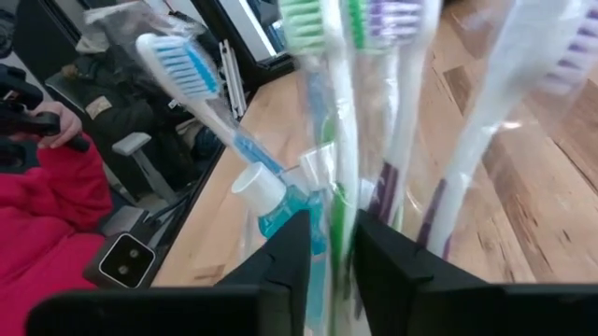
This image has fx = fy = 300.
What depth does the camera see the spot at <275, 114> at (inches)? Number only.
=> 18.5
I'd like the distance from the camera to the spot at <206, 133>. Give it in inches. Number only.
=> 46.1
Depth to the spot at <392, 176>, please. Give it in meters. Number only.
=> 0.099
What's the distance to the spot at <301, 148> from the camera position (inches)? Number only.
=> 14.0
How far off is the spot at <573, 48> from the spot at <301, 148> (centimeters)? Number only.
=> 28.5
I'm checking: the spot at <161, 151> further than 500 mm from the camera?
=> Yes.
